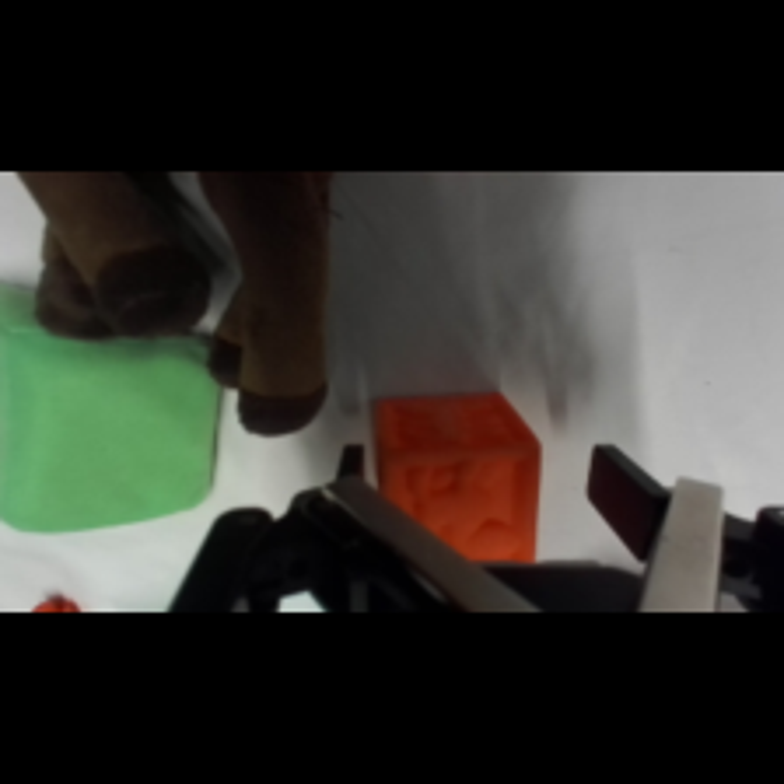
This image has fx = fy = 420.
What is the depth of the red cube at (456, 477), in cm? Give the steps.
Physical size ≈ 5.2 cm
Edges: (379, 477), (537, 477)
Size in the image = 537 − 379 = 158 px
Distance from the camera = focal length × physical size ÷ size in the image = 420 × 5.2 ÷ 158 = 13.8 cm
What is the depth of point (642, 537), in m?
0.118
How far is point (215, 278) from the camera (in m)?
0.164
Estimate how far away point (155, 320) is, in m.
0.114
